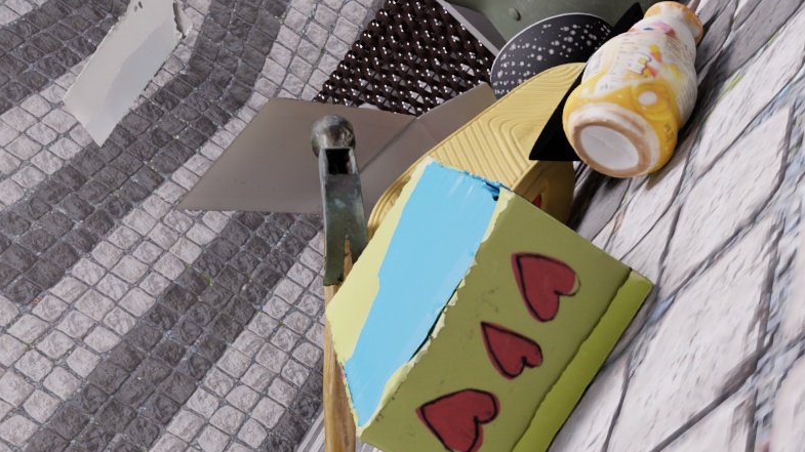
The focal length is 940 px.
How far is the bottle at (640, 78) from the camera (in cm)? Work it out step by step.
Edges: (677, 1), (599, 172)
Real size ≈ 10.3 cm
Apparent size = √((677 − 599)² + (172 − 1)²) = 188 px
Distance = focal length × real size / apparent size = 940 × 10.3 / 188 = 51.5 cm
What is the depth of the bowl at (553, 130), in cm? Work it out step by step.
Edges: (640, 4), (551, 161)
Real size ≈ 11.8 cm
Apparent size = √((640 − 551)² + (161 − 4)²) = 180 px
Distance = focal length × real size / apparent size = 940 × 11.8 / 180 = 61.6 cm
